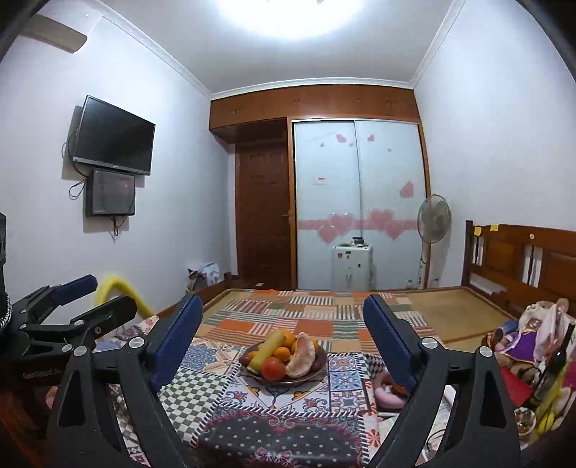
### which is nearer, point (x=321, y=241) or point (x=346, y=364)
Point (x=346, y=364), I think.

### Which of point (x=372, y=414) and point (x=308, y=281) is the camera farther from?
Looks like point (x=308, y=281).

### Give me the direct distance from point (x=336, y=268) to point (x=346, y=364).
Straight line: 1.58 m.

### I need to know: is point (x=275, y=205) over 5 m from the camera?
Nope

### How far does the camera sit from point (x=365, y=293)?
I'd say 1.45 m.

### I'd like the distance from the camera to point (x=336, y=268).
It's about 1.98 m away.

